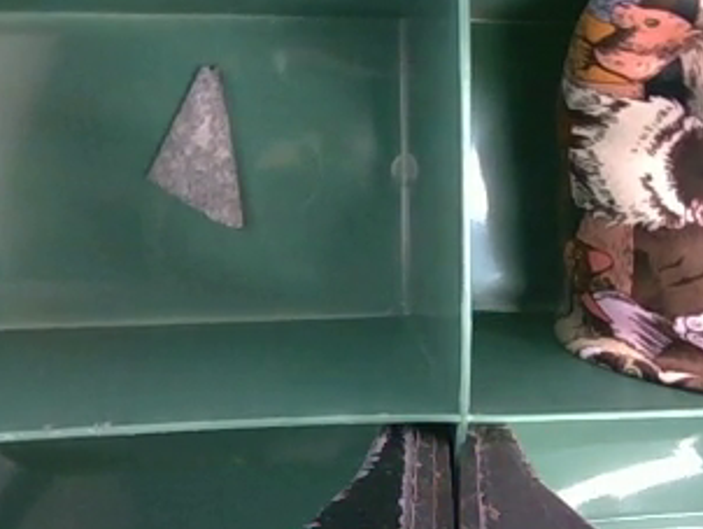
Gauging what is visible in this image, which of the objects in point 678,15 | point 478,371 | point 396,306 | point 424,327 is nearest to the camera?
point 678,15

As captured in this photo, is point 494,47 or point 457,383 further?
point 494,47

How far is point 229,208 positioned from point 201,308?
0.020 m

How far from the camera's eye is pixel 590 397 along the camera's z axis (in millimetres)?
126

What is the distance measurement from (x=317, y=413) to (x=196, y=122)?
0.247ft

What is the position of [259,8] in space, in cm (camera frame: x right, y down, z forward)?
(-1.5, -4.4, 16.2)

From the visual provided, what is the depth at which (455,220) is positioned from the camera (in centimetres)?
12.5

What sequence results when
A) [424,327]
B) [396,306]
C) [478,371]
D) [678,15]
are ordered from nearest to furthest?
[678,15] → [478,371] → [424,327] → [396,306]

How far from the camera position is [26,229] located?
18.0 centimetres

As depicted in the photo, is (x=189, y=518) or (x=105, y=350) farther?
(x=189, y=518)

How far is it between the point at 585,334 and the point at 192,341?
2.74 inches

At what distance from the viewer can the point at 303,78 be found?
17.4cm

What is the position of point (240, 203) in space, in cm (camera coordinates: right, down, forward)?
(-2.1, -1.1, 18.0)

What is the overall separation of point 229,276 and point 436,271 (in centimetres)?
5.0

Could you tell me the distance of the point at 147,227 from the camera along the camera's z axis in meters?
0.180

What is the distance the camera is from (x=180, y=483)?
0.616 feet

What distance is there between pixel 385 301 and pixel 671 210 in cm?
7.3

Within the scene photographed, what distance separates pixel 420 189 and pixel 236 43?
0.140 ft

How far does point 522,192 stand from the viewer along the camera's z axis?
0.177m

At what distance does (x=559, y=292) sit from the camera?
0.588 ft

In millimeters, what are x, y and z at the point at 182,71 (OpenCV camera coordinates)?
(-30, -35, 174)

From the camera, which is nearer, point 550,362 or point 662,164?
point 662,164

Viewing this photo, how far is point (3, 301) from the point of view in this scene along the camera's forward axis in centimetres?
18.2
